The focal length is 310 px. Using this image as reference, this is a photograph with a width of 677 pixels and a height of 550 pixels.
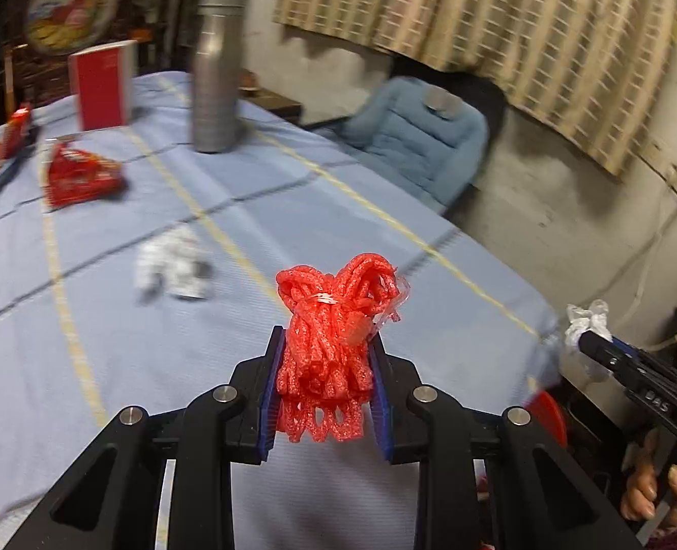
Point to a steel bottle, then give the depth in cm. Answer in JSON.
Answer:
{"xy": [215, 78], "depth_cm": 29.9}

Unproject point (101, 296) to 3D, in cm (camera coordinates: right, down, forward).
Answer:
(-18.4, 2.0, 19.4)

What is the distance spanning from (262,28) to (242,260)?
65.02 inches

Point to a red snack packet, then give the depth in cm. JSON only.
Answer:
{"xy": [81, 175], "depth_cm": 23.5}

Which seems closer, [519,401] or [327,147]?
[519,401]

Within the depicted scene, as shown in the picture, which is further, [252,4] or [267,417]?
[252,4]

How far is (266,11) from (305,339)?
5.831ft

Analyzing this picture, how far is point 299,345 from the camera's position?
0.101m

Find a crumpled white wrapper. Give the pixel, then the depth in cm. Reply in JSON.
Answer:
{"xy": [172, 264], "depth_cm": 20.6}

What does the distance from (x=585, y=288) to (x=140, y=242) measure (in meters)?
1.210

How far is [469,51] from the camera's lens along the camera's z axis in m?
0.697

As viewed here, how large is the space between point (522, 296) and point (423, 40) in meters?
0.848

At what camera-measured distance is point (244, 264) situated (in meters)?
0.252

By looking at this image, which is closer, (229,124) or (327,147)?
(229,124)

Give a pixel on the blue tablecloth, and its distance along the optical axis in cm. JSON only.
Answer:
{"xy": [70, 338], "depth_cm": 16.3}

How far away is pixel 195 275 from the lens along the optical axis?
0.213 m

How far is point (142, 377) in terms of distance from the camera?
0.544ft

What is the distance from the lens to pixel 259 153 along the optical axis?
379 mm

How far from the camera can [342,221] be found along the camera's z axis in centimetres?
31.5

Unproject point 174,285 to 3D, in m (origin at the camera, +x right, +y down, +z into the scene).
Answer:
(-0.119, 0.009, 0.206)

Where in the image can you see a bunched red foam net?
[332,333]

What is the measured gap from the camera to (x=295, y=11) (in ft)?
3.235

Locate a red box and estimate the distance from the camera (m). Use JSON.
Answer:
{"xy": [104, 86], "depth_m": 0.318}
